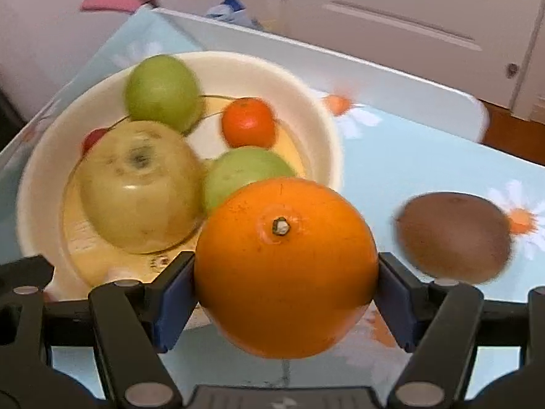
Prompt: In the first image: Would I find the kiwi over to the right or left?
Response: right

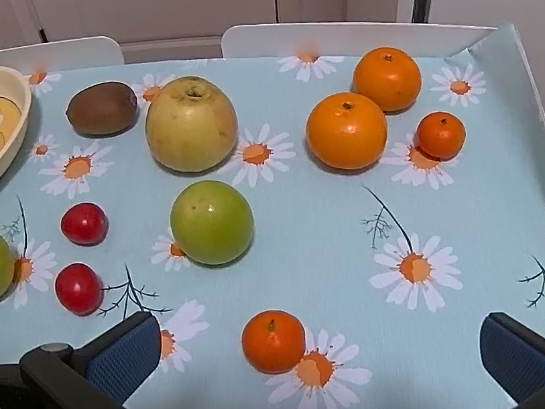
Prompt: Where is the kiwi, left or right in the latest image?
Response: left

